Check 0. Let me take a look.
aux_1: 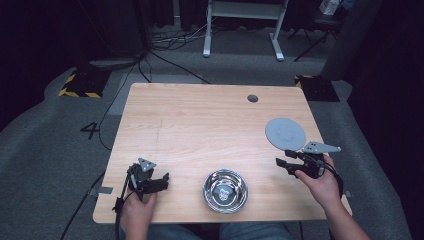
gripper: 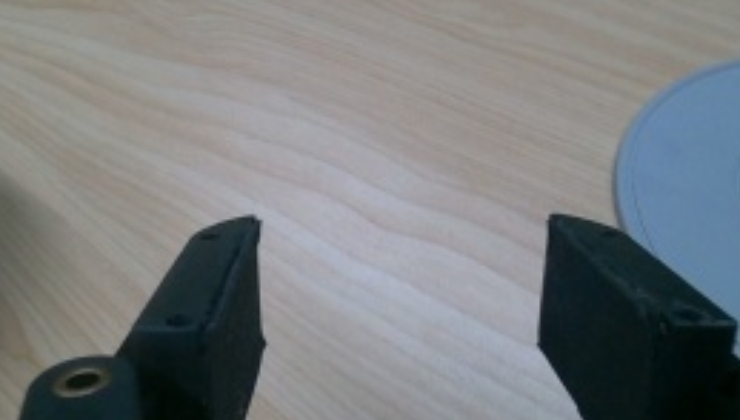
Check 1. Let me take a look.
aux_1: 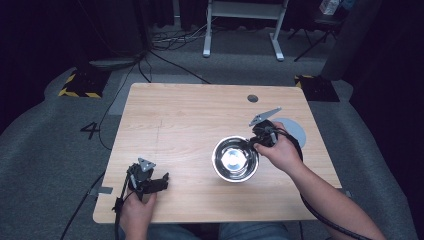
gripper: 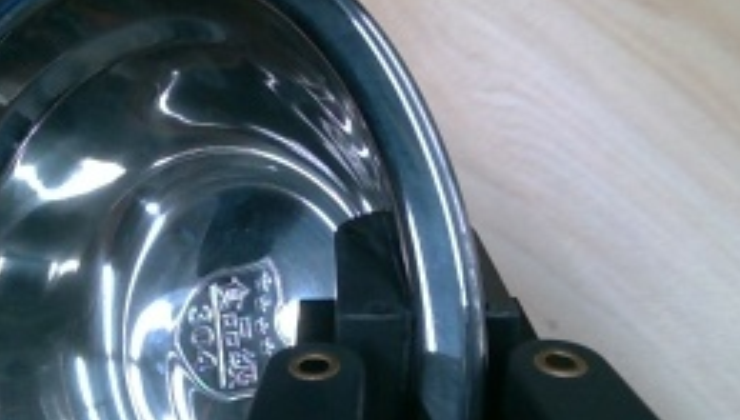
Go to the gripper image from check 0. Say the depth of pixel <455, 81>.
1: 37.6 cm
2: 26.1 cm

2

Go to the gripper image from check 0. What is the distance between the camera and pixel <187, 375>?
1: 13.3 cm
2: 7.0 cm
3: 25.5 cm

2

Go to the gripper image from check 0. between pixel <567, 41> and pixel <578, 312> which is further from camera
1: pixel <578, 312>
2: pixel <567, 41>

2

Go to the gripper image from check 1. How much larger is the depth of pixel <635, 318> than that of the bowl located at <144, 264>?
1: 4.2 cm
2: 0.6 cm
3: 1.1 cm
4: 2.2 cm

1

